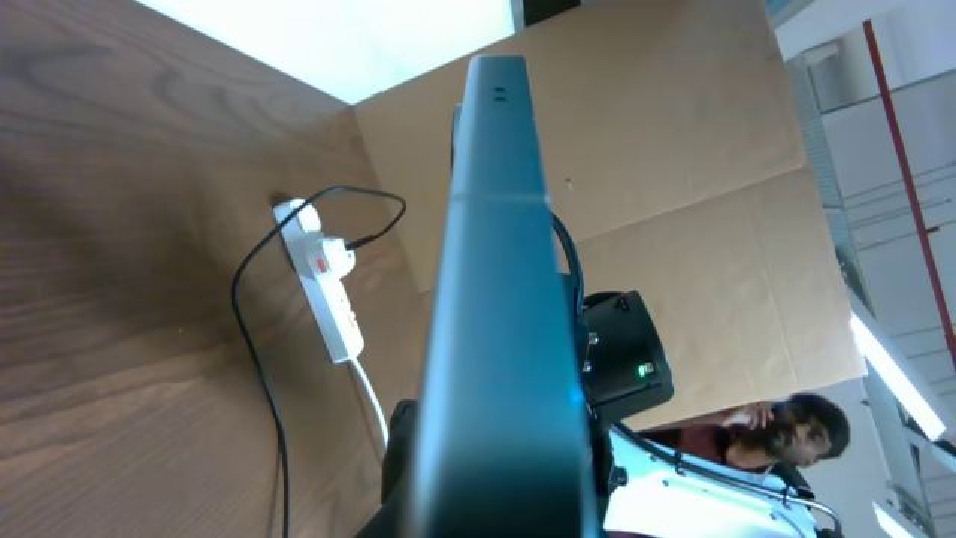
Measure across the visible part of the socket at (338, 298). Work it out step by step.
True span ≈ 19.3 cm
Edges: (303, 210), (360, 352)
Span in the image = sqrt((360 - 303)^2 + (352 - 210)^2) = 153 px
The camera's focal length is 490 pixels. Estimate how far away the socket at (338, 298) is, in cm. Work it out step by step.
Distance from the camera = focal length * true span / span in the image = 490 * 19.3 / 153 = 61.8 cm
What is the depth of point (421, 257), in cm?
103.4
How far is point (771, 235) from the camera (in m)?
0.883
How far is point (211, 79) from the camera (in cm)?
54.0
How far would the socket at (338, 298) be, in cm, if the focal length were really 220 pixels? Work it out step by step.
Distance from the camera = focal length * true span / span in the image = 220 * 19.3 / 153 = 27.8 cm
